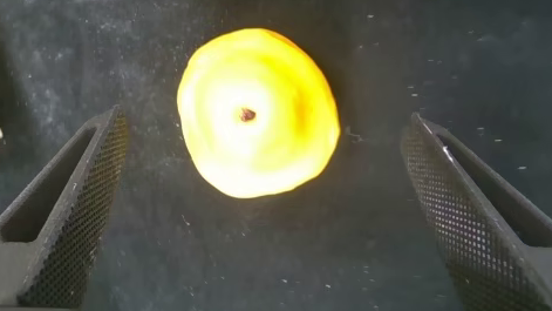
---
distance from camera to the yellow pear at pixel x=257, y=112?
~13 cm.
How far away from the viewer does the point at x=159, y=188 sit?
~20 cm.
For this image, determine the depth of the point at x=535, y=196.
~22 cm.
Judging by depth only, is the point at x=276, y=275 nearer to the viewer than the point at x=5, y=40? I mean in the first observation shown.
No.
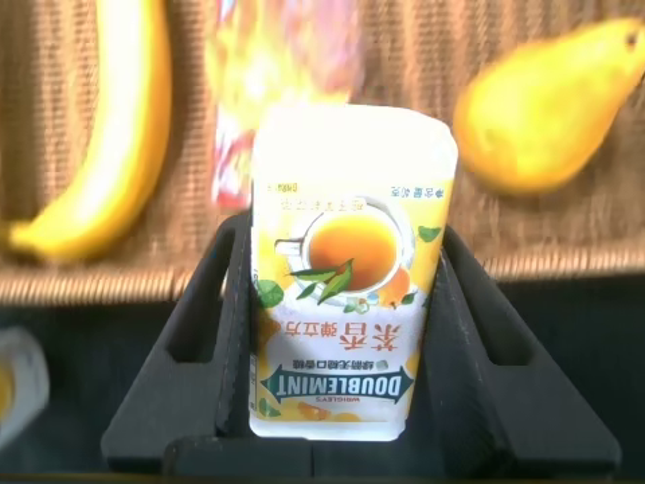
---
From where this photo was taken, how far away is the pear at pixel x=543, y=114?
~19 cm.
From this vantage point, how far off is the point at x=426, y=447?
~25 cm.
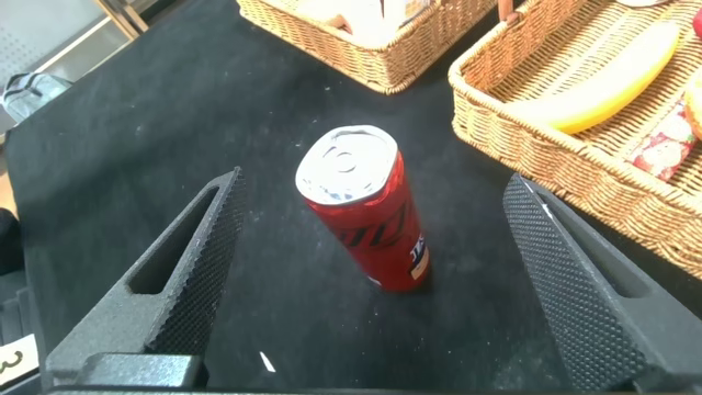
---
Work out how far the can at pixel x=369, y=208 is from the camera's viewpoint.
~19 cm.
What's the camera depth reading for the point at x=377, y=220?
~20 cm.
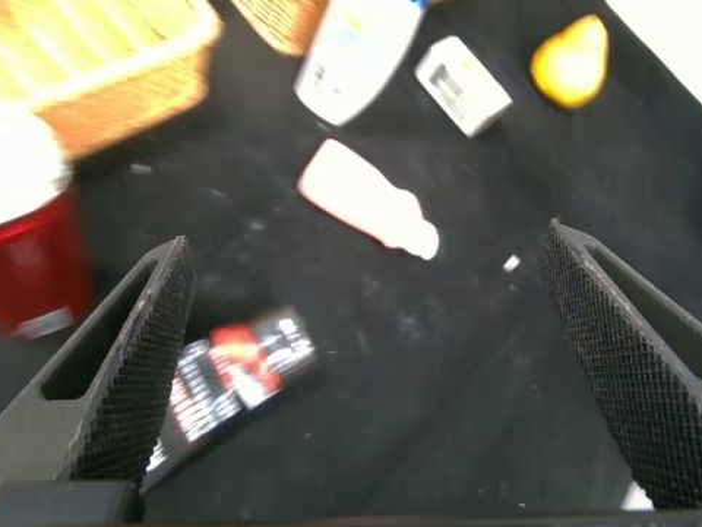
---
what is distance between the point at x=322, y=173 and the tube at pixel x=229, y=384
~17 cm.
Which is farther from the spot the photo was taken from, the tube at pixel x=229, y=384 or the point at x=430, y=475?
The point at x=430, y=475.
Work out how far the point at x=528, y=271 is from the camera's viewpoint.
~44 cm.
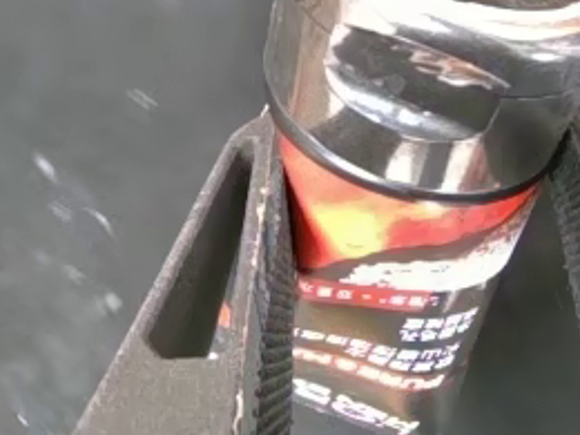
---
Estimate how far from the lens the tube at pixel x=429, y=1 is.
~8 cm.
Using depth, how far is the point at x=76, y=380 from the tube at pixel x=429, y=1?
~24 cm.
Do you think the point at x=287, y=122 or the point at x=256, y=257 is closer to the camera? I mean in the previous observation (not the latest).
The point at x=256, y=257.
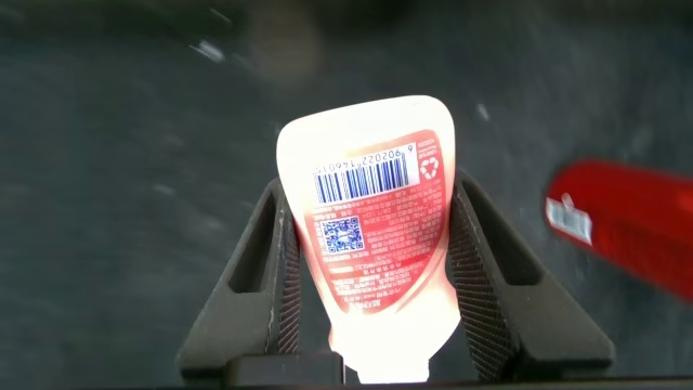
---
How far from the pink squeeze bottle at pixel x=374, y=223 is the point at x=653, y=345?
~34 cm.
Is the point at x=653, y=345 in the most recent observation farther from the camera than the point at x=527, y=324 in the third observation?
Yes.
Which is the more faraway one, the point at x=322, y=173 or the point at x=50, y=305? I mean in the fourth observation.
The point at x=322, y=173.
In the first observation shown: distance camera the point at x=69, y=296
~8 cm.
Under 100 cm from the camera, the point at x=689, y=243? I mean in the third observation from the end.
Yes.
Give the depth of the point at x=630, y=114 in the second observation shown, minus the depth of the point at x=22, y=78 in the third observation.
-155 cm.
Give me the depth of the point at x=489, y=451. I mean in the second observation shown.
~7 cm.
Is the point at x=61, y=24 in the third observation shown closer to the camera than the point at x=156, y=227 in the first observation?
No.
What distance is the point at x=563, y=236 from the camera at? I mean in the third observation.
~9 cm.
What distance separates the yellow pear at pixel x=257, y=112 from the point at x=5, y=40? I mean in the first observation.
~13 cm.
